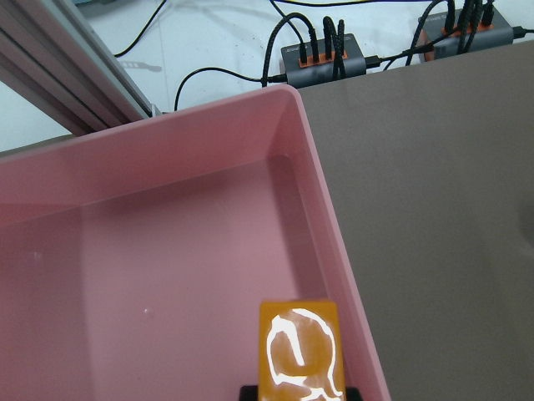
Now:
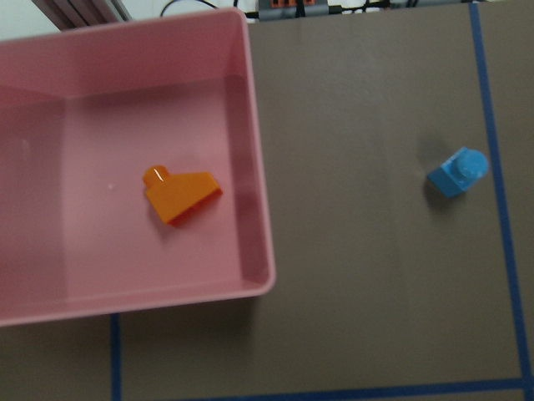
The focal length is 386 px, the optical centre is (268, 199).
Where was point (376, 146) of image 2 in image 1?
[466, 222]
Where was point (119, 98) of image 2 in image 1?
[144, 198]
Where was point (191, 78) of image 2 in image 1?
[227, 164]
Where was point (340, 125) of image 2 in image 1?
[416, 200]
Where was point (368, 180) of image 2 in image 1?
[464, 265]
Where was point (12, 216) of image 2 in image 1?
[25, 361]
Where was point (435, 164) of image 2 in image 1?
out of view
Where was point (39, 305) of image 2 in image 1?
out of view
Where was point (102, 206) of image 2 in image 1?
[135, 336]
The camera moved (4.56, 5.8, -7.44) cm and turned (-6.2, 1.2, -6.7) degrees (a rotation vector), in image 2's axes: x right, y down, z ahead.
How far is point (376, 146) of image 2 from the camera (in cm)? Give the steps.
Match in image 1: (466, 222)
Lens distortion: small
Without the rotation = (466, 222) rotated by (6.2, -1.2, 6.7) degrees = (454, 202)
Disparity in x = 454 - 376 = 78 px
Pixels from centre = 454 - 268 = 186 px
Depth = (focal length × move right - pixels from centre × move ahead) / disparity = (386 × 4.56 - 186 × (-7.44)) / 78 = (1760.16 - (-1383.84)) / 78 = 3144 / 78 = 40.3 cm
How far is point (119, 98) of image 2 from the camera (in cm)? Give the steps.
Match in image 1: (144, 198)
Lens distortion: small
Without the rotation = (144, 198) rotated by (6.2, -1.2, 6.7) degrees = (137, 141)
Disparity in y = 141 - 98 = 43 px
Pixels from centre = 141 - 199 = -58 px
Depth = (focal length × move down - pixels from centre × move ahead) / disparity = (386 × 5.8 - (-58) × (-7.44)) / 43 = (2238.8 - 431.52) / 43 = 1807.28 / 43 = 42.0 cm
